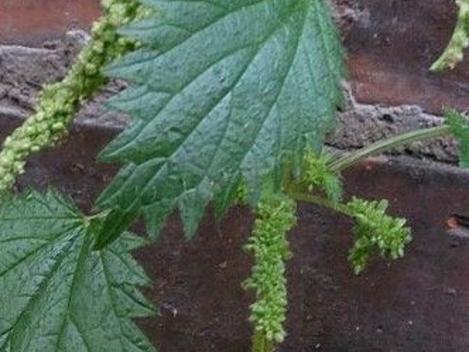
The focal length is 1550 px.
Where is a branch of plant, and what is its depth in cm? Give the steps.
Location: (390, 144)
Edge pixels: (331, 164), (449, 127)
Size in pixels = √((449 − 331)² + (164 − 127)²) = 124 px
Real size ≈ 2.4 cm
Depth = focal length × real size ÷ size in pixels = 1550 × 2.4 ÷ 124 = 30.0 cm
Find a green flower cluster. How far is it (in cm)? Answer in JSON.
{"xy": [98, 43], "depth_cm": 22.8}
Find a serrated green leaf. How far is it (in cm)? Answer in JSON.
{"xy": [219, 85], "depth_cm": 23.7}
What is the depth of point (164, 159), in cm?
23.5
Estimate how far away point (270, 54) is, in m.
0.240
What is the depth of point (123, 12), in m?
0.226
